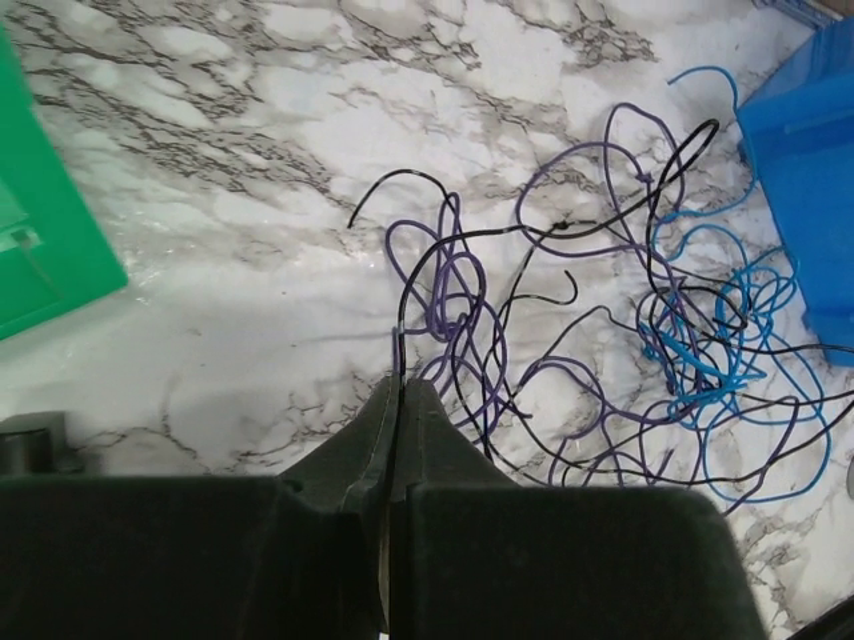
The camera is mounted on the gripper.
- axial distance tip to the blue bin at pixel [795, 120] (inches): 8
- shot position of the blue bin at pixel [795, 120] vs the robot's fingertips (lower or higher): higher
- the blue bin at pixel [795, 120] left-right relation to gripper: right
